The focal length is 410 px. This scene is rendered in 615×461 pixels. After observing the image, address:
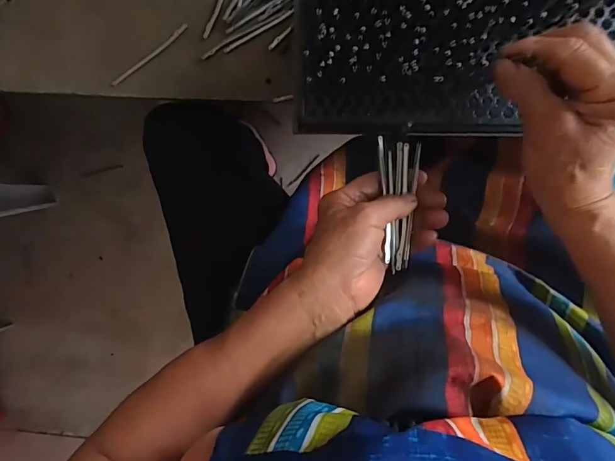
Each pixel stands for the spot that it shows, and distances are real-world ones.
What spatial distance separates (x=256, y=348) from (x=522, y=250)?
295 millimetres

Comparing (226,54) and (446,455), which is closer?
(446,455)

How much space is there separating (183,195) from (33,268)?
729 mm

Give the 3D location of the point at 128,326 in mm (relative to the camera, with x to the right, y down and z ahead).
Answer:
(-465, 249, 1065)

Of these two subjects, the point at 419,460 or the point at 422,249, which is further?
the point at 422,249

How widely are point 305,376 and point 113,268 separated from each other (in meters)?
0.917

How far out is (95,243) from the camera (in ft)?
3.401

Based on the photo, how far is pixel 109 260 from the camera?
1043 mm

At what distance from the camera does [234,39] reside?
44.5cm

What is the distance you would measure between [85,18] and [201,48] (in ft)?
0.451

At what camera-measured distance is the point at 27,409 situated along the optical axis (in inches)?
40.39

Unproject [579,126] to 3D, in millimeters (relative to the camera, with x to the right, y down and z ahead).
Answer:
(165, -63, 249)

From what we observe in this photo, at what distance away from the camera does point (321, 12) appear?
0.323 metres

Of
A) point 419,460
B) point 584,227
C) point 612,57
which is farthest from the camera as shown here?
point 584,227

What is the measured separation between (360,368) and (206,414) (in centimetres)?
11.6

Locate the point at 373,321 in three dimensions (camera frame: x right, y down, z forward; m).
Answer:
(0.048, 0.067, 0.298)

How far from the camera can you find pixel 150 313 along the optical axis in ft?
3.542

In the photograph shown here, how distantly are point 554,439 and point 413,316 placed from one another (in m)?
0.118

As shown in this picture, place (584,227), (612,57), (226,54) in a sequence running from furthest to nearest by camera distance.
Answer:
(226,54) > (584,227) > (612,57)

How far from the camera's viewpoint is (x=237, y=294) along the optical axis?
1.363ft

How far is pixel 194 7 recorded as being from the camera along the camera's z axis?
1.460 feet

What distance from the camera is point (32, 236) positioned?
989mm

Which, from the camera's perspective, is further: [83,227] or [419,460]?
[83,227]
